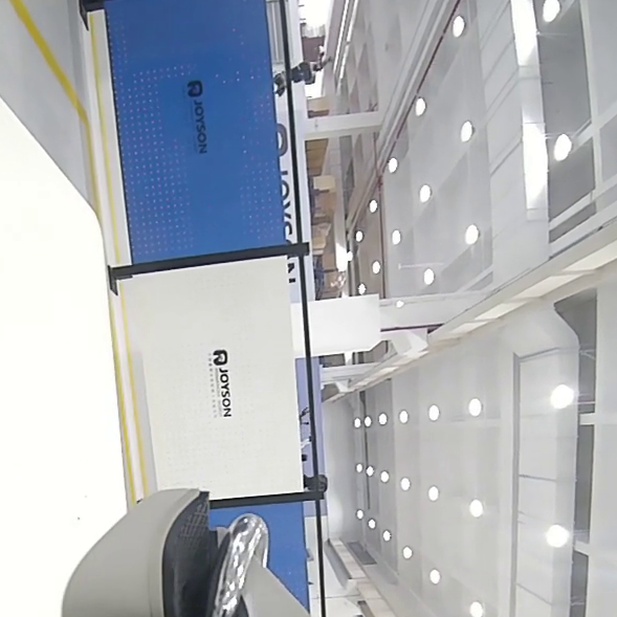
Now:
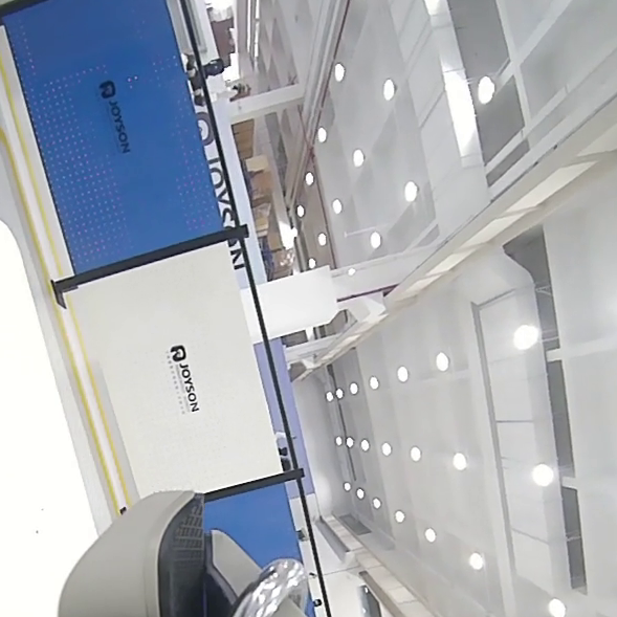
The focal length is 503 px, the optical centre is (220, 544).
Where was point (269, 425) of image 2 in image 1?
[297, 442]
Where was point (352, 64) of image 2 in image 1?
[434, 101]
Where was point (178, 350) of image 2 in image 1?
[220, 354]
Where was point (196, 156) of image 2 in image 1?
[269, 167]
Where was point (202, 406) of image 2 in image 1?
[234, 413]
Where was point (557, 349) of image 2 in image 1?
[592, 413]
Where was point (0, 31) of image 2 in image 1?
[99, 15]
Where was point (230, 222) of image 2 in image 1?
[291, 237]
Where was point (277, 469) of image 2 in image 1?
[297, 487]
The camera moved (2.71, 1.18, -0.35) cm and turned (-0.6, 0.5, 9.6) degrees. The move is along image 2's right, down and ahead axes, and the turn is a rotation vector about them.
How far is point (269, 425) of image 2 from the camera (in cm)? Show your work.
Same point in image 1: (297, 442)
Lens distortion: small
Corrected for the turn = (297, 442) rotated by (0.6, -0.5, -9.6) degrees = (274, 426)
Shift in x = 274 - 269 = 5 px, too small to triangulate
Estimated depth ~ 325.7 cm
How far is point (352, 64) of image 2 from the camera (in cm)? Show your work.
Same point in image 1: (434, 101)
Lens distortion: too large to triangulate
Estimated depth ~ 750.9 cm
